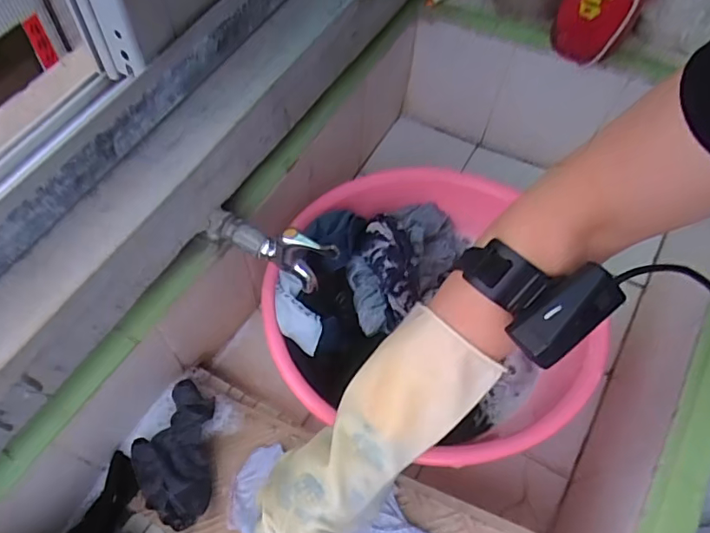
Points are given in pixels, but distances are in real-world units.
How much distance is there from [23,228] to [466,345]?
37.4 centimetres

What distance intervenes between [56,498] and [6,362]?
257 millimetres

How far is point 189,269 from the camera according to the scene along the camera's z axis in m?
0.561

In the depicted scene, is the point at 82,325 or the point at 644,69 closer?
the point at 82,325

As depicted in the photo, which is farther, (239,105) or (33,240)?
(239,105)

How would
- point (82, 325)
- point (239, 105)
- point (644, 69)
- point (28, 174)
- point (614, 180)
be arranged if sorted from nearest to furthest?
point (614, 180) → point (28, 174) → point (82, 325) → point (239, 105) → point (644, 69)

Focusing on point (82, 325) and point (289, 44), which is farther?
point (289, 44)

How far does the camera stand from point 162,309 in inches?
21.25

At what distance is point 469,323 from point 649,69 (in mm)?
614

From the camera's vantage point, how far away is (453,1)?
0.880 meters

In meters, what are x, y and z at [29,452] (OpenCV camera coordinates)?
(-0.315, 0.180, 0.441)

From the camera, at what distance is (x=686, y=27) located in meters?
0.760

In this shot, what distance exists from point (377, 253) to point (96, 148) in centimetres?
33.8

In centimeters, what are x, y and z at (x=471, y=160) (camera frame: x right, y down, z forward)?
(20.4, -19.0, 98.6)

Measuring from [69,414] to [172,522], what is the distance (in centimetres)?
15.6

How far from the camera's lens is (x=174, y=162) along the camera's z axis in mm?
484

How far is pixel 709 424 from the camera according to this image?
0.509 m

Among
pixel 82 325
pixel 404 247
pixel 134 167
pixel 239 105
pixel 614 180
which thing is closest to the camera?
pixel 614 180

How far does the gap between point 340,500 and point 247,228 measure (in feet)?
0.947

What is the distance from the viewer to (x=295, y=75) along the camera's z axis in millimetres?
597

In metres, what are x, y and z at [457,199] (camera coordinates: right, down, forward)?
(0.137, -0.091, 0.747)

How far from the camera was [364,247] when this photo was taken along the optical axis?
2.134 ft

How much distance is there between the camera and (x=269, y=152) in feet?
2.015
